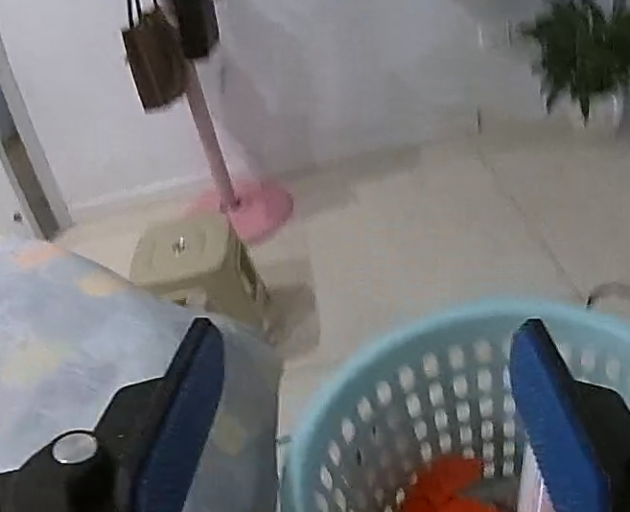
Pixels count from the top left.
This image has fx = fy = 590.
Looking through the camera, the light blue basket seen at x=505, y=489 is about 0.43 metres away.
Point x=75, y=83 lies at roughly 1.77 metres from the camera.
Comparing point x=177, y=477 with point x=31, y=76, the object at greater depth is point x=31, y=76.
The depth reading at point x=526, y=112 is 1.92 metres.
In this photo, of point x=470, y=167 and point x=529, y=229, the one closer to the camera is point x=529, y=229.
